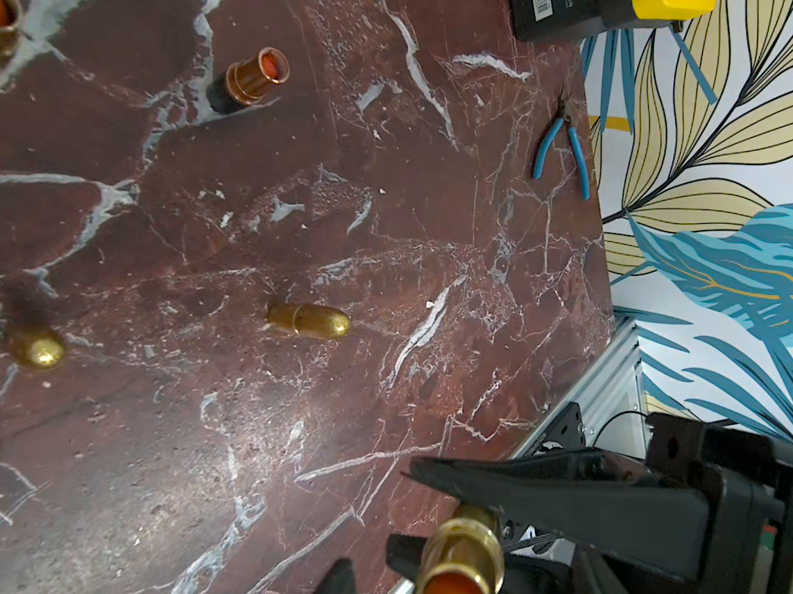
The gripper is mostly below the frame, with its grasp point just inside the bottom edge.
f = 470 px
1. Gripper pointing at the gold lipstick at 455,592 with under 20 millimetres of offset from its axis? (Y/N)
Y
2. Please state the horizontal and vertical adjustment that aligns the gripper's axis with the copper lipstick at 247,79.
left by 11.4 centimetres, up by 8.0 centimetres
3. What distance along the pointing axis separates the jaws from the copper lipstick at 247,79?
20.6 centimetres
